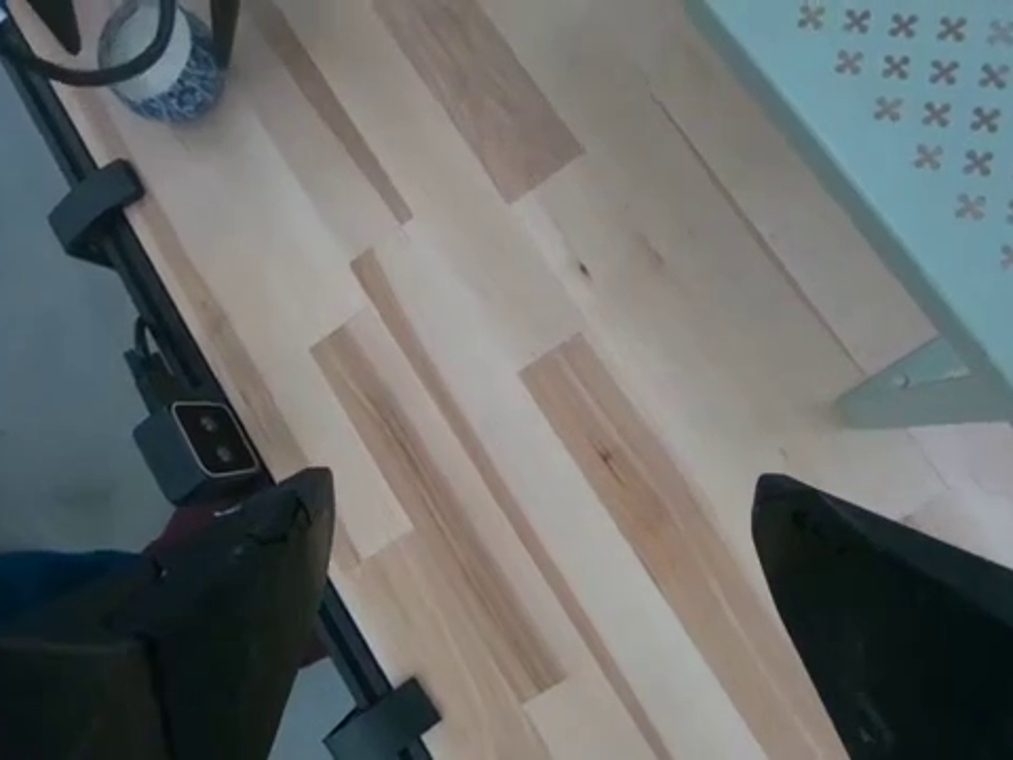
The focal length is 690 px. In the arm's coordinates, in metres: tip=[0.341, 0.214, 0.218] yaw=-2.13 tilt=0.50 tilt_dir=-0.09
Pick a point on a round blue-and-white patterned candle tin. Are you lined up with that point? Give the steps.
Round blue-and-white patterned candle tin: pixel (174, 93)
Spot straight below the gripper: (617, 459)
Offset right in the picture: about -0.229 m
Offset up in the picture: about 0.191 m
Picture right, in the arm's axes = (cos(yaw), sin(yaw)) = (cos(-2.13), sin(-2.13)) = (-0.531, -0.848)
Picture up, in the arm's axes = (-sin(yaw), cos(yaw)) = (0.848, -0.531)
Move = offset right * picture right + offset up * picture up = -0.229 * (-0.531, -0.848) + 0.191 * (0.848, -0.531) = (0.284, 0.093) m
Target = tip + move = (0.341, 0.214) + (0.284, 0.093) = (0.625, 0.307) m
Distance to move = sqrt(0.284^2 + 0.093^2) = 0.299 m
Lined up (within 0.02 m)? 0.299 >= 0.02, so no
